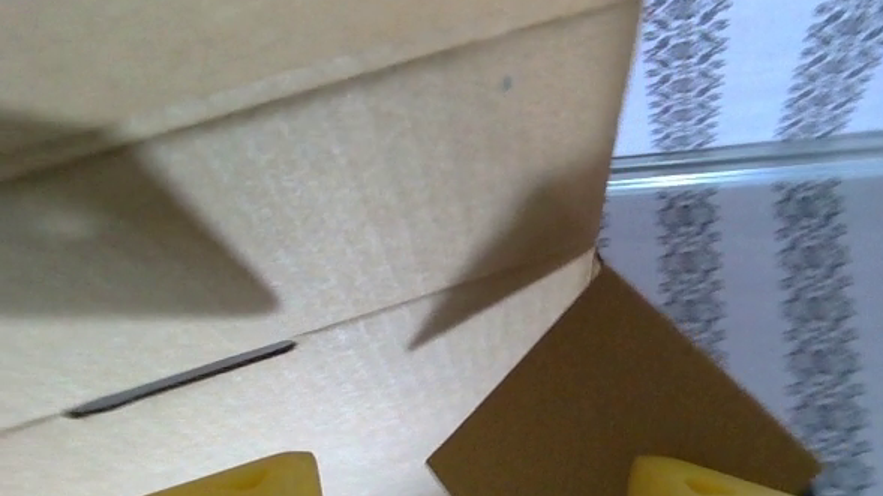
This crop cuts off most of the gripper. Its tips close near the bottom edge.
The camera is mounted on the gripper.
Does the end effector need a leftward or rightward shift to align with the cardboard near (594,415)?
Right.

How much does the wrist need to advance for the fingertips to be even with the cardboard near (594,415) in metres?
0.015 m.

